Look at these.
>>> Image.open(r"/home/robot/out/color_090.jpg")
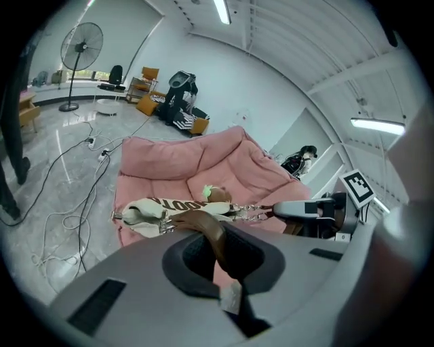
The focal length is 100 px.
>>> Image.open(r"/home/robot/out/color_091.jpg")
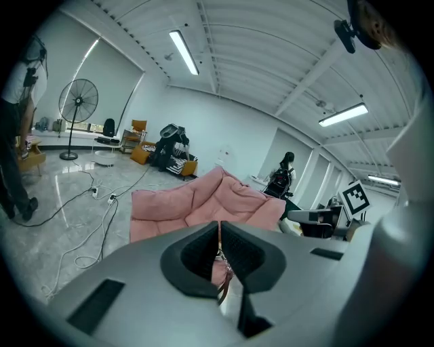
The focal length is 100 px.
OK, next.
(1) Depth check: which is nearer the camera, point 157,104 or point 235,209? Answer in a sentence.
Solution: In the comparison between point 157,104 and point 235,209, the closer to the camera is point 235,209.
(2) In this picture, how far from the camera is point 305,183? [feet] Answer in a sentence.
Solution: Relative to the camera, point 305,183 sits at a depth of 9.1 feet.
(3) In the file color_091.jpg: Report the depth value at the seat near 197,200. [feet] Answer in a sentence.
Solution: From the look of it, the seat near 197,200 is 2.5 feet from the camera.
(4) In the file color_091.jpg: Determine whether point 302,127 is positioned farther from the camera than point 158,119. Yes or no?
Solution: no
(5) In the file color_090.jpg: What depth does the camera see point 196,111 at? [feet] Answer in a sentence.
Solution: Along the camera's viewing axis, point 196,111 is 8.1 feet out.
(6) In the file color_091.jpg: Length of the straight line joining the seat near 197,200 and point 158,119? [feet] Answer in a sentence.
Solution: Going straight from the seat near 197,200 to point 158,119 covers 11.4 feet.
